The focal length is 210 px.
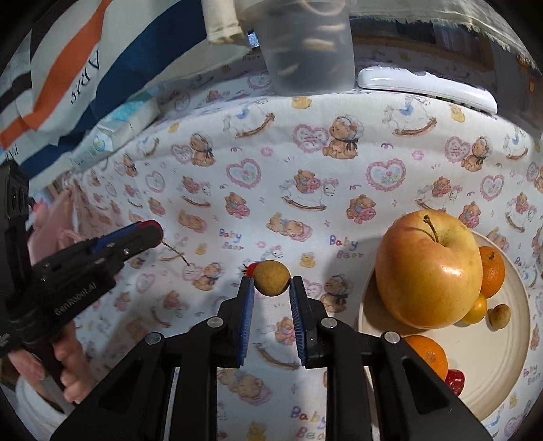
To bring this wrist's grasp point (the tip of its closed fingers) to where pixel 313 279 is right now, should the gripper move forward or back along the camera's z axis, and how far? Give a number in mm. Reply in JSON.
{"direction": "forward", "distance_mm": 61}

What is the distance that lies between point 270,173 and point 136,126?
227mm

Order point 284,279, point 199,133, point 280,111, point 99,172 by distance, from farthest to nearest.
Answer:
point 99,172, point 199,133, point 280,111, point 284,279

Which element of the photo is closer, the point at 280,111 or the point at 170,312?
the point at 280,111

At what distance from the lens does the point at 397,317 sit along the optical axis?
0.386ft

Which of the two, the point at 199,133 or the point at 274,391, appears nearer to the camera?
the point at 274,391

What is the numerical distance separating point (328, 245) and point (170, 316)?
18.5 centimetres

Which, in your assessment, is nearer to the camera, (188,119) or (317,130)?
(317,130)

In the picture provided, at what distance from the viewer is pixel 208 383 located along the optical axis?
1.83 inches

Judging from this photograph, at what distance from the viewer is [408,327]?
12.5 cm

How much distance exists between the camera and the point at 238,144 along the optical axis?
0.574 feet

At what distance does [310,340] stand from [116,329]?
0.246 m

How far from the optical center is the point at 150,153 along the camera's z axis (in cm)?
20.6

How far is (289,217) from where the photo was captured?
0.216 metres

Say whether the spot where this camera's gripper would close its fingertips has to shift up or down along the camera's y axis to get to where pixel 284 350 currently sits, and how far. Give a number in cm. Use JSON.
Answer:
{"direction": "down", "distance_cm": 6.2}

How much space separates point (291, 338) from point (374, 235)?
0.131 metres

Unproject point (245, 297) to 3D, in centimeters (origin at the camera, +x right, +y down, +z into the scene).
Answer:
(-1.3, 3.3, 9.5)

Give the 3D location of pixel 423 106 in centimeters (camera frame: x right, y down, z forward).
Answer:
(11.6, -9.3, 10.6)

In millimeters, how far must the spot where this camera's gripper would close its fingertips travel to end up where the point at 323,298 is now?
68

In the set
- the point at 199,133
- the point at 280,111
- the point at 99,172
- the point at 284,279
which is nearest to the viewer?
the point at 284,279

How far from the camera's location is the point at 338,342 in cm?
6.4

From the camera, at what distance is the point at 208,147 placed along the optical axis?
0.184m

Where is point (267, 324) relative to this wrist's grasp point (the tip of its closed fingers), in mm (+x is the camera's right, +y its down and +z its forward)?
(-5, 46, 38)

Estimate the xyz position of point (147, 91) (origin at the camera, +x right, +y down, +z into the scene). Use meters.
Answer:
(-0.199, -0.220, 0.236)

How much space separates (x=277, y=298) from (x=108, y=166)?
309 mm

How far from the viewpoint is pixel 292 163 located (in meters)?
0.174

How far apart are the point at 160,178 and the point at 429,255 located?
11.02 inches
